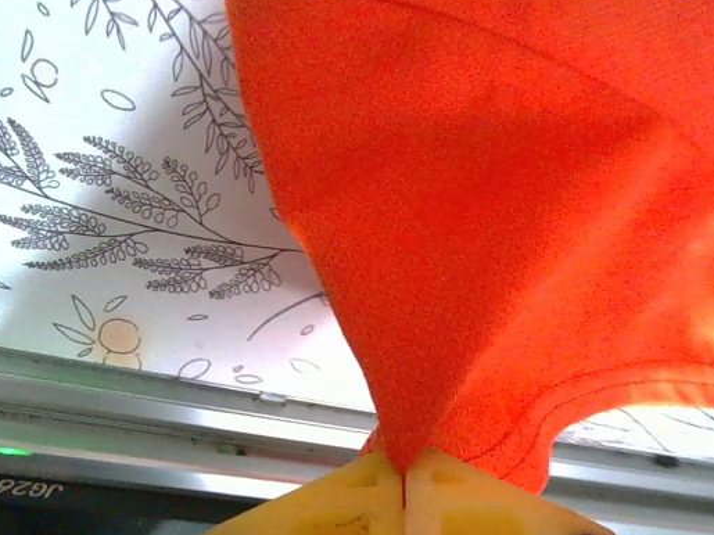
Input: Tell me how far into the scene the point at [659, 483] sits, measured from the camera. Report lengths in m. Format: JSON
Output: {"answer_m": 0.191}
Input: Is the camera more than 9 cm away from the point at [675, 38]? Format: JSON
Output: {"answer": true}
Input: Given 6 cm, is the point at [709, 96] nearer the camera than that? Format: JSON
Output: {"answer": false}
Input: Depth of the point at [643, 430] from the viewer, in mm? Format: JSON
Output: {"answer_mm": 179}
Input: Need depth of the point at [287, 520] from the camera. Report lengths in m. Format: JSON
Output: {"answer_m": 0.070}
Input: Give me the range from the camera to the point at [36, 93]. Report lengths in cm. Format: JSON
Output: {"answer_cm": 13.4}
